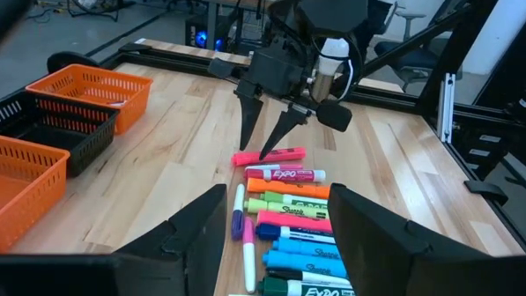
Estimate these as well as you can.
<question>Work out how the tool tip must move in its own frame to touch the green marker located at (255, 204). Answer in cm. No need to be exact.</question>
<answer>The gripper should go 1 centimeter left, 13 centimeters down and 21 centimeters forward.</answer>
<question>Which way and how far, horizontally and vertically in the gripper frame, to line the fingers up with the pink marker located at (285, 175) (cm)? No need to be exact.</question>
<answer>The in-plane displacement from the gripper axis to the pink marker located at (285, 175) amounts to 3 centimeters right and 12 centimeters down.</answer>
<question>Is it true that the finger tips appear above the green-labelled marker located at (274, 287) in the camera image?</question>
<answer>Yep.</answer>
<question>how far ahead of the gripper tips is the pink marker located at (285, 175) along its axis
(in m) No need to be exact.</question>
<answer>Around 0.27 meters forward.</answer>
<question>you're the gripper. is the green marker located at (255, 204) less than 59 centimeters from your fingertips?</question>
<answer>Yep.</answer>
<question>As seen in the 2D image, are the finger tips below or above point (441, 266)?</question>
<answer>The finger tips appear above point (441, 266) in the 2D image.</answer>
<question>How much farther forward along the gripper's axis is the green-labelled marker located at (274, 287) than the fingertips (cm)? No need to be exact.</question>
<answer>11 centimeters in the pointing direction.</answer>
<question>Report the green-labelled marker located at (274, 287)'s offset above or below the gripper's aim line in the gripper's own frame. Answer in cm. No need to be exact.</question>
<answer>You'd move 16 centimeters down.</answer>
